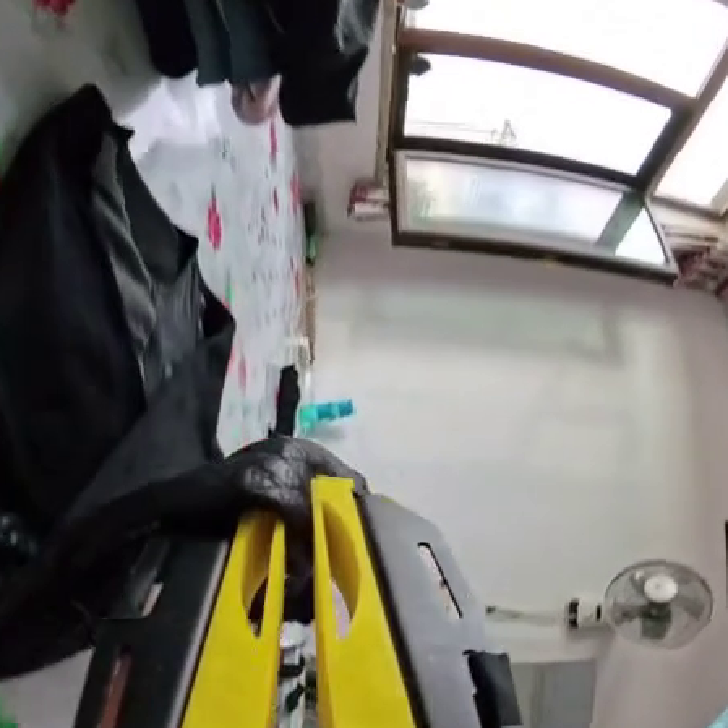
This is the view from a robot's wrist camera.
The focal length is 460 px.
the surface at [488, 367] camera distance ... 2.0 metres
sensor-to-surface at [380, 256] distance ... 2.2 metres
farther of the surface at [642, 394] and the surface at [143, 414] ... the surface at [642, 394]
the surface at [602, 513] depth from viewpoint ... 1.7 metres
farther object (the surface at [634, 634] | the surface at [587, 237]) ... the surface at [587, 237]
